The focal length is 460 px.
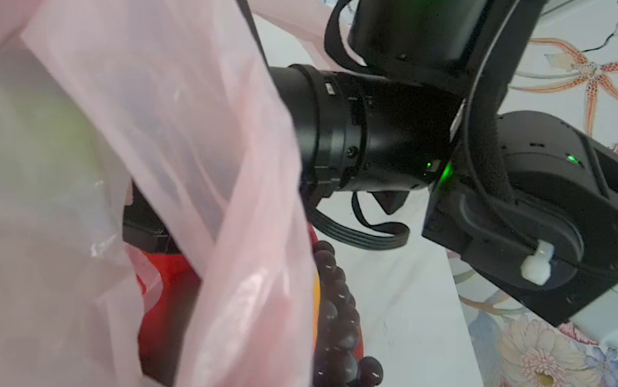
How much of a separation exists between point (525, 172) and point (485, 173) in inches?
0.60

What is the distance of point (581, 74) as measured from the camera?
82.2 centimetres

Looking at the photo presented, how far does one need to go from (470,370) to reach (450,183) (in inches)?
23.51

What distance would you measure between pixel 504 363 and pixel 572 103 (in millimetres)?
402

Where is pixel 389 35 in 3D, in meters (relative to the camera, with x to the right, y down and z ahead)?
(0.032, -0.062, 0.197)

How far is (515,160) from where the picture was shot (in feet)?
0.70

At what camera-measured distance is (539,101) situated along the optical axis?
849mm

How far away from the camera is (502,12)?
18.9 centimetres

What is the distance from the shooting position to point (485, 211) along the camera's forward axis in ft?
0.67

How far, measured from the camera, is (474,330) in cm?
84.9

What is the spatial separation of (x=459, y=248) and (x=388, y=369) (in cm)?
36.1

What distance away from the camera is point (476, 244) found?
0.690 feet

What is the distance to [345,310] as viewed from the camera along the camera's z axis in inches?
13.64

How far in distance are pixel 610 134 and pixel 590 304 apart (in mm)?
670

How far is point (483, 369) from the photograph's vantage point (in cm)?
83.6

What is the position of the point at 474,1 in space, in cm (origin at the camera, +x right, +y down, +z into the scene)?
(6.1, -7.0, 18.5)

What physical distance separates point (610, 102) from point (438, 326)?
428 mm

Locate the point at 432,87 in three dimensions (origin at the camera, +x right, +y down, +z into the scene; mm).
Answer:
(55, -47, 226)
